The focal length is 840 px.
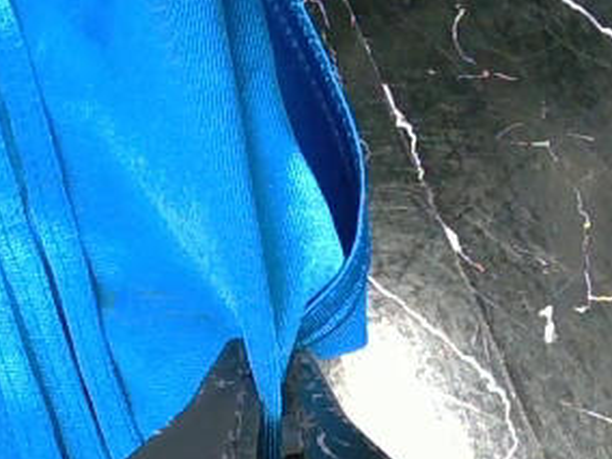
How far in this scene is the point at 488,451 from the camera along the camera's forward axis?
19.0 centimetres

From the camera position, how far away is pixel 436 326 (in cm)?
19.5

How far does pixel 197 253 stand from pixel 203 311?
1.2cm

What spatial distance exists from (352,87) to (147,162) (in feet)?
0.180

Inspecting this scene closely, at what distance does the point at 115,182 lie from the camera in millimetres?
182

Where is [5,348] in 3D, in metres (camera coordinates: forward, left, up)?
(0.177, 0.064, -0.025)

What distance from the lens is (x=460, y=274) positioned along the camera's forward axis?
197 mm

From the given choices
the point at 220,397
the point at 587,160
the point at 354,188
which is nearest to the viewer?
the point at 220,397

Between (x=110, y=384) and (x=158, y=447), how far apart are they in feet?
0.275

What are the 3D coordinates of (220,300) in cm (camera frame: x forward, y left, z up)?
(17.2, 1.8, -1.5)

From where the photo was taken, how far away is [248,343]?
0.523 ft

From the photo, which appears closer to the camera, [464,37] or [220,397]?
[220,397]

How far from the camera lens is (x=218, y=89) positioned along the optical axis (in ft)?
0.584

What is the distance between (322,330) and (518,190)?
6.1cm

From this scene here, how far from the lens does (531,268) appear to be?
0.198m

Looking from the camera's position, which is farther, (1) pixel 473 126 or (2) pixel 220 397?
(1) pixel 473 126

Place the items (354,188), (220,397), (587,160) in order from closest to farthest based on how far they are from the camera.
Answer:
(220,397), (354,188), (587,160)

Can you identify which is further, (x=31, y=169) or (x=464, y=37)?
(x=464, y=37)

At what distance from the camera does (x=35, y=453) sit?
0.570ft

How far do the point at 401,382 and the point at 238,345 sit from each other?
0.187ft

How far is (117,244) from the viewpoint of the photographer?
18.1 cm

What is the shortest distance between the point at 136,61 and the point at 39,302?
0.185 feet

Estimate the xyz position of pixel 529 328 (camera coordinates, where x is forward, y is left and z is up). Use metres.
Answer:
(0.195, -0.052, -0.023)
